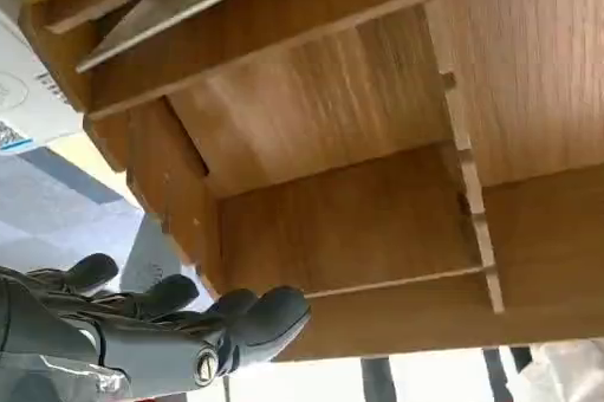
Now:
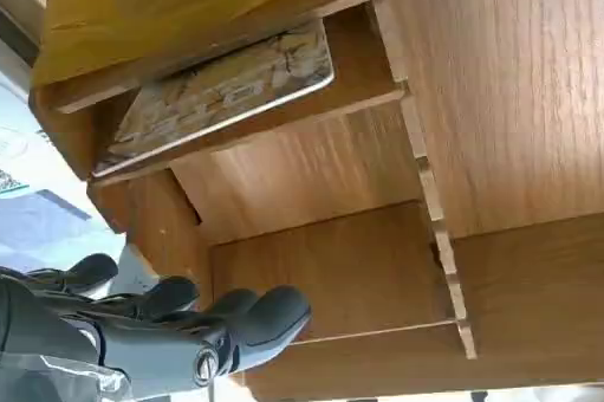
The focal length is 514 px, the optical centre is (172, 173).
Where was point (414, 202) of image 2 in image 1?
[437, 146]
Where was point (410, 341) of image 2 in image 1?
[432, 294]
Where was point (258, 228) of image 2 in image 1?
[270, 177]
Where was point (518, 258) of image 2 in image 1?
[551, 205]
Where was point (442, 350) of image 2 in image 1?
[469, 303]
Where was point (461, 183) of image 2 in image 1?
[489, 123]
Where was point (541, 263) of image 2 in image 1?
[578, 209]
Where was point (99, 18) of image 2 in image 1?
out of view
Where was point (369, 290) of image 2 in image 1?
[388, 238]
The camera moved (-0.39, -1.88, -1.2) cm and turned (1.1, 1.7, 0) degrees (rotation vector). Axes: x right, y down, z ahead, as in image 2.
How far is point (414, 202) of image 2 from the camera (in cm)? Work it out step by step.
Same point in image 1: (437, 146)
Lens distortion: small
Without the rotation = (437, 146) rotated by (-1.1, -1.7, 0) degrees = (418, 156)
Parallax in y = 156 - 202 = -46 px
Pixels from centre = 156 - 173 = -17 px
Depth = (focal length * move down - pixels from centre * move ahead) / parallax = (514 * (-1.88) - (-17) * (-1.2)) / (-46) = (-966.32 - 20.4) / (-46) = -986.72 / (-46) = 21.5 cm
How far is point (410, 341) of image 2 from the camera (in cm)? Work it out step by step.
Same point in image 1: (432, 294)
Lens distortion: small
Without the rotation = (432, 294) rotated by (-1.1, -1.7, 0) degrees = (414, 303)
Parallax in y = 303 - 341 = -38 px
Pixels from centre = 303 - 173 = 130 px
Depth = (focal length * move down - pixels from centre * move ahead) / parallax = (514 * (-1.88) - 130 * (-1.2)) / (-38) = (-966.32 - (-156)) / (-38) = -810.32 / (-38) = 21.3 cm
